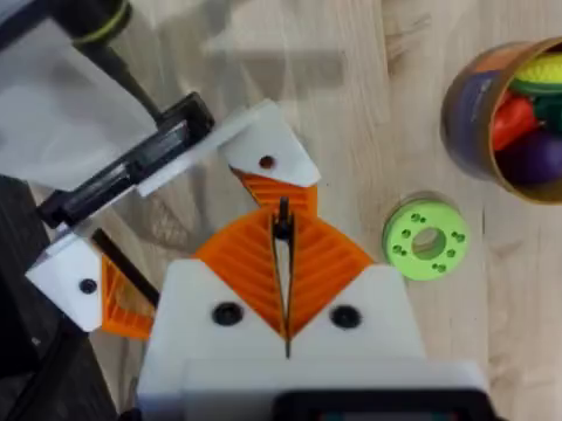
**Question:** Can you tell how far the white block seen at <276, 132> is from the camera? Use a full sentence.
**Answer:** The camera sees the white block seen at <276, 132> at a depth of 9.3 in.

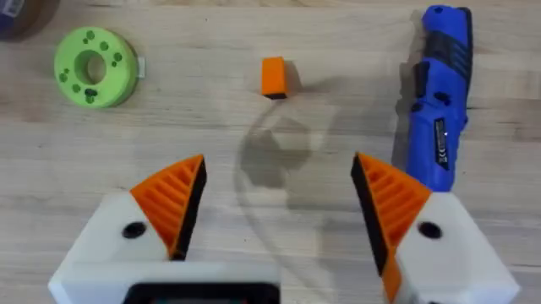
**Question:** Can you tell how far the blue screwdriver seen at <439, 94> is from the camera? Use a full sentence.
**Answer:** The camera sees the blue screwdriver seen at <439, 94> at a depth of 11.7 in.

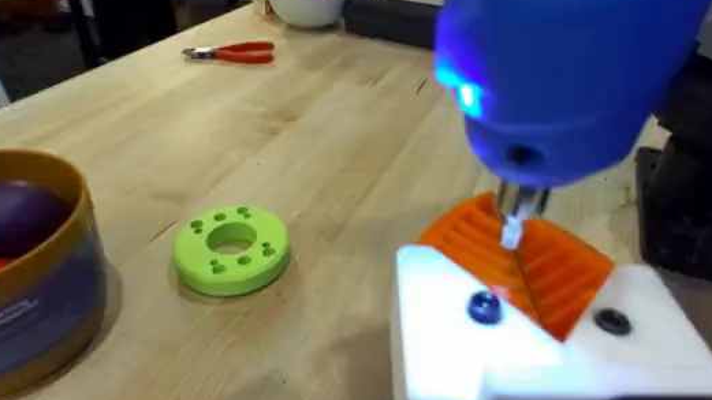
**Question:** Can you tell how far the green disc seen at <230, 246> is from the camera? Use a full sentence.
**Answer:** The camera sees the green disc seen at <230, 246> at a depth of 16.1 in.

